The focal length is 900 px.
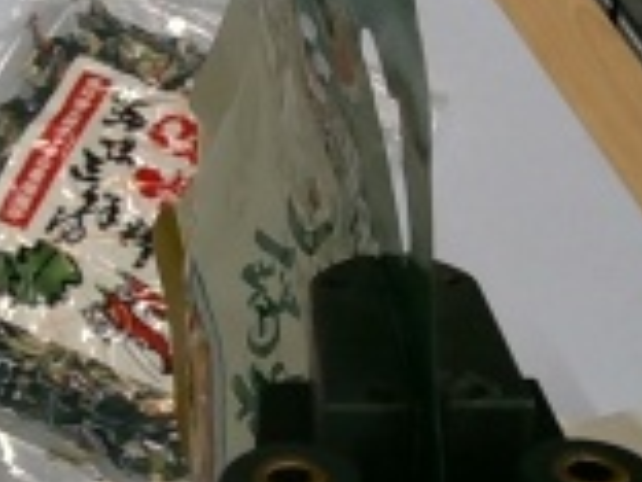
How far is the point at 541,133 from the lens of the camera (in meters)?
0.443

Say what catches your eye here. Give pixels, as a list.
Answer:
- pouch (306, 162)
- clear bag (26, 249)

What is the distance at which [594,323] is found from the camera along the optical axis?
1.346ft

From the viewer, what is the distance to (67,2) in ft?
1.288

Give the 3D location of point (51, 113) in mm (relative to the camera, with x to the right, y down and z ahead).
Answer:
(-110, -52, 365)

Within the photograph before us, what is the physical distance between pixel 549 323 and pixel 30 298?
224mm

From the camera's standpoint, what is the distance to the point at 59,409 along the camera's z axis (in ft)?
1.066

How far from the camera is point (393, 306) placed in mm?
93

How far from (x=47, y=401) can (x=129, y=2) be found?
7.15 inches

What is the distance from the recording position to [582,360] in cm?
40.1

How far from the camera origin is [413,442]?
7.8 centimetres

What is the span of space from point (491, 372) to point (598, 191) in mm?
378

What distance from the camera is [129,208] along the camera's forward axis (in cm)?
35.8

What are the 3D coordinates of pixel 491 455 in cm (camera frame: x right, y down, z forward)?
(1.5, 1.9, 7.7)

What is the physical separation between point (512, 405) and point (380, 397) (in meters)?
0.012
